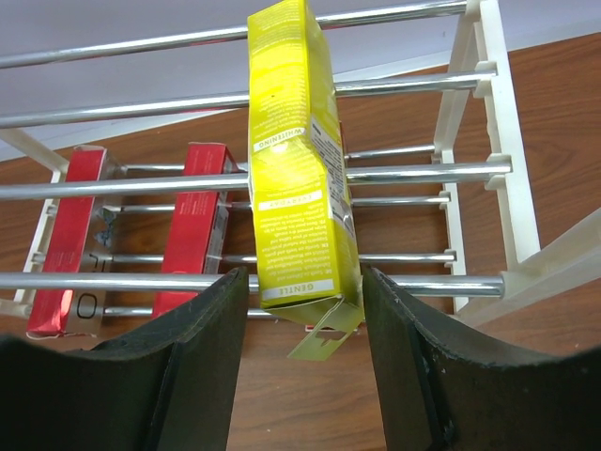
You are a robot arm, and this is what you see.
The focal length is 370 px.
Tell me if the red toothpaste box at pixel x=199, y=223 is further right than the fingers. True or false?
false
Tell me how much farther the gripper must advance to line up with the red toothpaste box at pixel x=199, y=223. (Unit: mm) Digits only.
136
Distance between end-effector fingertips and the slim yellow toothpaste box at pixel x=307, y=257, in mm? Digits only.
16
